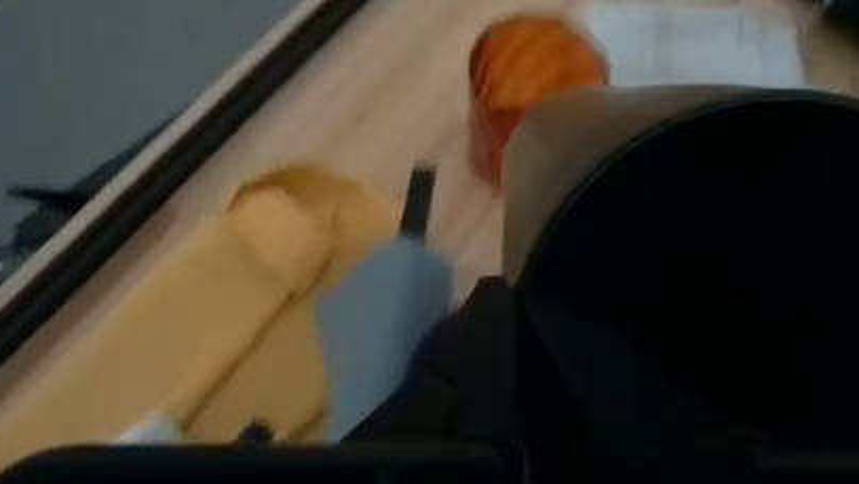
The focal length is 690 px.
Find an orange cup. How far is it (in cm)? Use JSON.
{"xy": [535, 58], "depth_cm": 47.3}
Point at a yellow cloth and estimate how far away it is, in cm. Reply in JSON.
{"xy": [201, 356], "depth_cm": 44.3}
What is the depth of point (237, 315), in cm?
45.2
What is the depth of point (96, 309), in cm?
45.6
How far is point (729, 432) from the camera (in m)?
0.06
